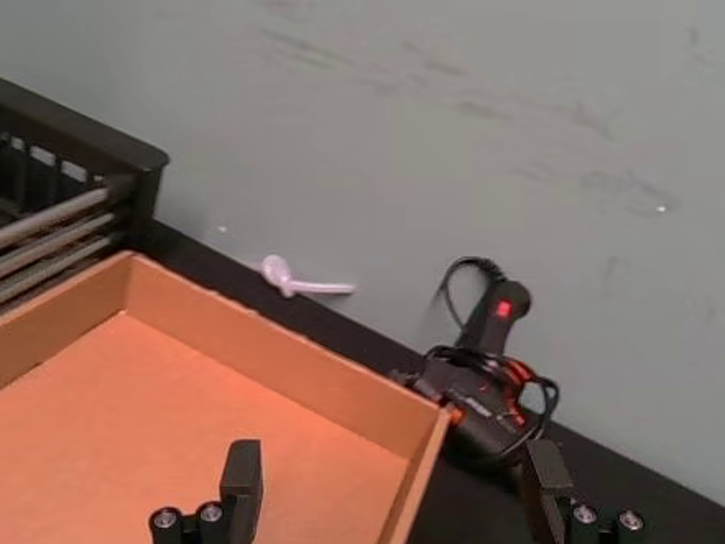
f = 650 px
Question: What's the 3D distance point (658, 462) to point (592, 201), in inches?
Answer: approximately 7.1 inches

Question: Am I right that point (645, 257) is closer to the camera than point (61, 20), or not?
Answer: yes

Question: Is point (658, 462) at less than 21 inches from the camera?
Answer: yes

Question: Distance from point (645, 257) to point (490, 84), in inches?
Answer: approximately 5.3 inches

